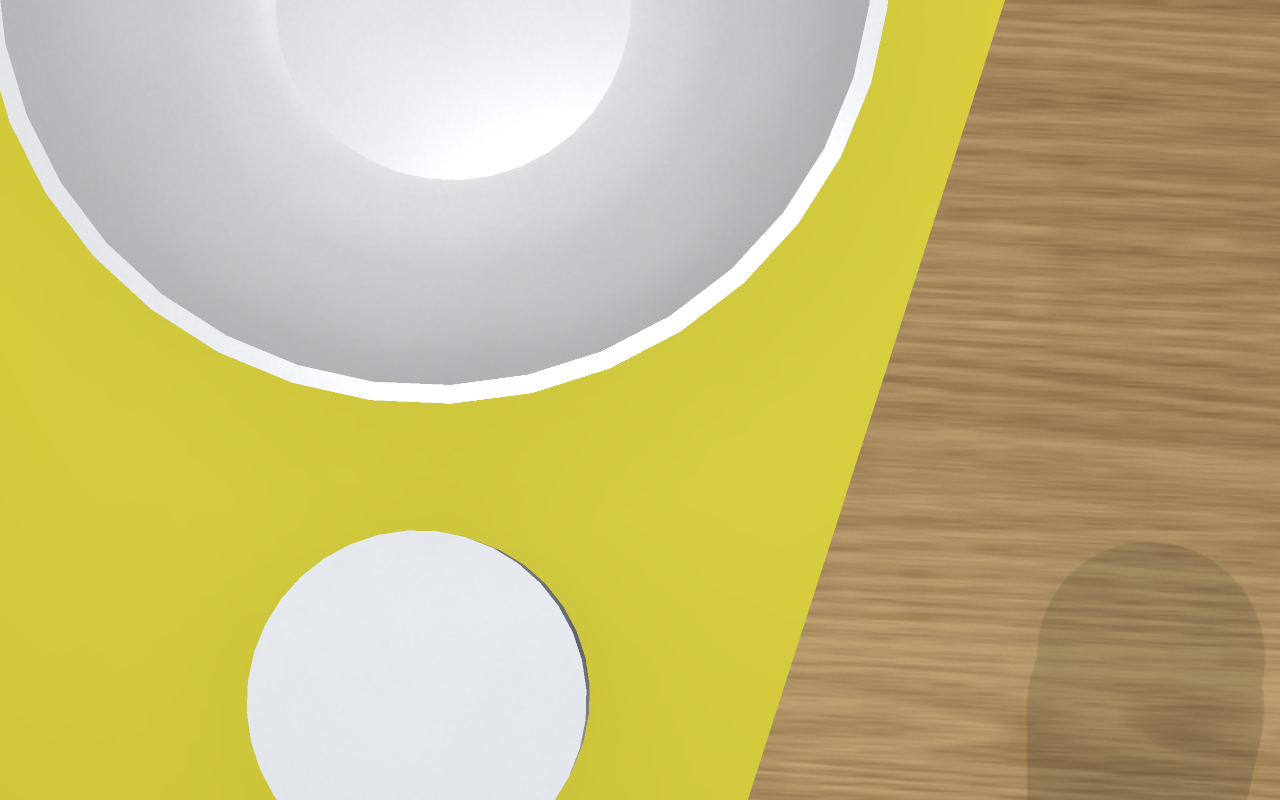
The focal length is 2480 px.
Operator: what is distance of the cap located at (418, 677) to the camera
Answer in centimetres.
Robot: 41.8
Operator: what is distance of the spot at (1165, 272) to the camera
Answer in centimetres.
Robot: 94.9
Operator: what is distance of the spot at (491, 261) to the camera
Answer in centimetres.
Robot: 43.4
Operator: what is distance of the spot at (915, 299) to the camera
Answer in centimetres.
Robot: 94.9
Operator: what is distance of the spot at (1182, 716) to the camera
Answer in centimetres.
Robot: 93.5
